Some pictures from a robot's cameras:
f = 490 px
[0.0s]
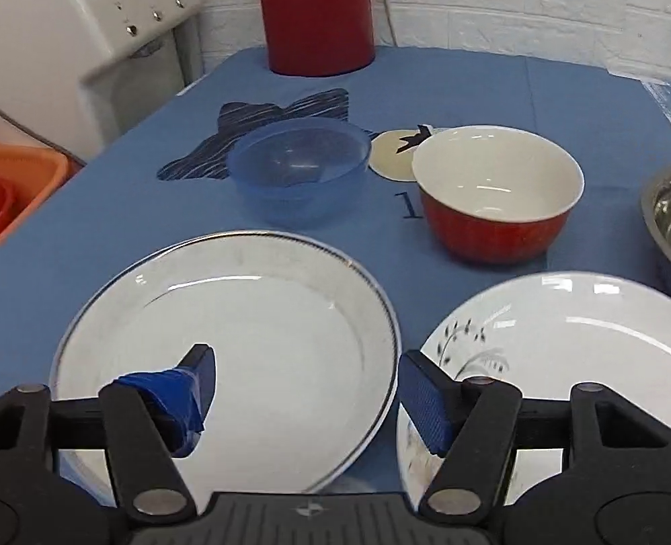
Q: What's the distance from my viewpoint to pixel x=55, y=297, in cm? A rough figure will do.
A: 31 cm
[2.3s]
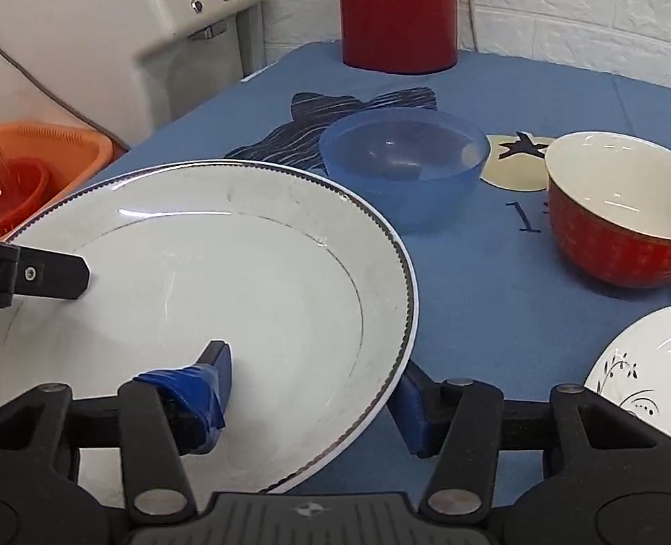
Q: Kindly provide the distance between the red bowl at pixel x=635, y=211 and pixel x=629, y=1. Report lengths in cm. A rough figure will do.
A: 38 cm
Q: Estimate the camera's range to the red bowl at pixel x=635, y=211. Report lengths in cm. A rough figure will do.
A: 27 cm
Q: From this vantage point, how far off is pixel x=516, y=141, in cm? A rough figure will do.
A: 38 cm
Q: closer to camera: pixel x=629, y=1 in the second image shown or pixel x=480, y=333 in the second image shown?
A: Pixel x=480, y=333 in the second image shown
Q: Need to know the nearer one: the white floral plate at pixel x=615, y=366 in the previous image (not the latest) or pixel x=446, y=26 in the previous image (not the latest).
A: The white floral plate at pixel x=615, y=366 in the previous image (not the latest)
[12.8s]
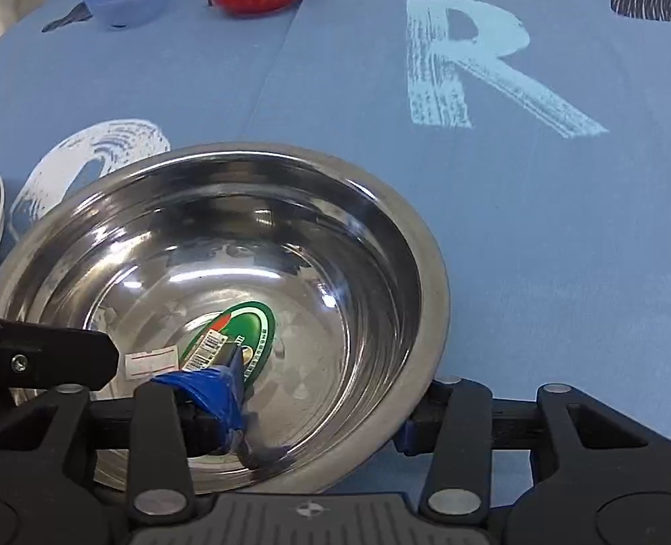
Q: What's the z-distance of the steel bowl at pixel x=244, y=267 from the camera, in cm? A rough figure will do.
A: 17 cm
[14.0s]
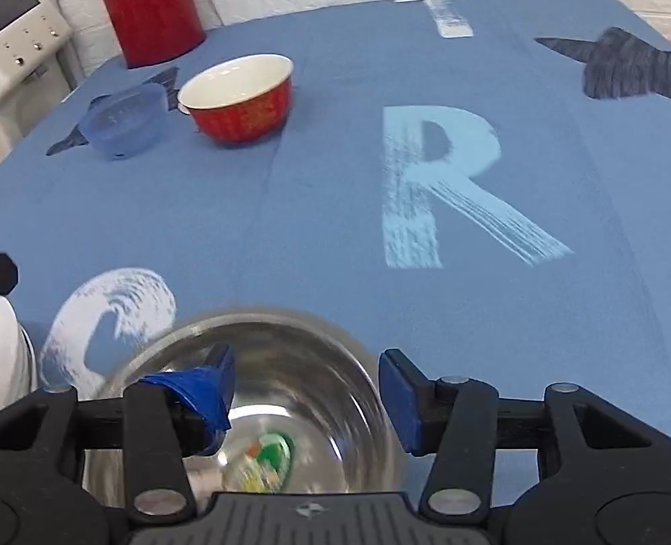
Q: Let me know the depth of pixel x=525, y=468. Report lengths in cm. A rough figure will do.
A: 19 cm
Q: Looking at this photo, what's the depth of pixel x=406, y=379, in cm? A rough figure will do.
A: 11 cm
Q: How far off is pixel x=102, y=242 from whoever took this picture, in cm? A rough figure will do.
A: 38 cm
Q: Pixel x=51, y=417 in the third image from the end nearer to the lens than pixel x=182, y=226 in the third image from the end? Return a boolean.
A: True
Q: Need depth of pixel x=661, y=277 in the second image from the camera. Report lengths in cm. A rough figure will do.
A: 21 cm
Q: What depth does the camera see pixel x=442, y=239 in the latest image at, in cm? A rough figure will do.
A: 31 cm
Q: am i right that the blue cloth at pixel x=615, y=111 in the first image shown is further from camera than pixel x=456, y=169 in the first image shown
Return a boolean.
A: True
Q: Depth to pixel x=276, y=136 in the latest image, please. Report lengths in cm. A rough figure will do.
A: 44 cm
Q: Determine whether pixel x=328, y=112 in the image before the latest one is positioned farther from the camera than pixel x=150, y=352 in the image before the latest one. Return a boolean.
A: True
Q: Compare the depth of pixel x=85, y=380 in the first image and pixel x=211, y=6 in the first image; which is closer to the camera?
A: Pixel x=85, y=380 in the first image
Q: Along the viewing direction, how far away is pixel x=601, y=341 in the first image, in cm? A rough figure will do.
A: 24 cm
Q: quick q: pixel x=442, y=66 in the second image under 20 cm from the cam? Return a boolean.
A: False
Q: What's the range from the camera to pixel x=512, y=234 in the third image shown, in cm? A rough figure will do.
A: 21 cm
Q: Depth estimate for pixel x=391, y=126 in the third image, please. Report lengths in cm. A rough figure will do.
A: 27 cm
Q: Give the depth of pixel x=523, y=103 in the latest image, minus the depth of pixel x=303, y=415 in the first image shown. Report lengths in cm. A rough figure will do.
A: 18 cm
